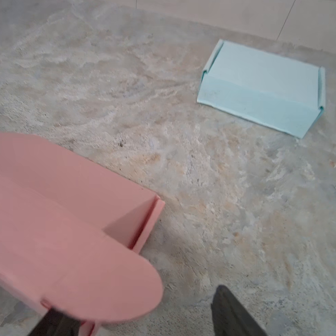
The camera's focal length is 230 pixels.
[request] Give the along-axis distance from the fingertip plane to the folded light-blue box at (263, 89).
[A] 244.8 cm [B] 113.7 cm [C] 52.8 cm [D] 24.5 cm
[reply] [D]
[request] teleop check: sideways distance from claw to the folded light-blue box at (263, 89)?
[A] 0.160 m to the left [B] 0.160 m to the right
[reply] [B]
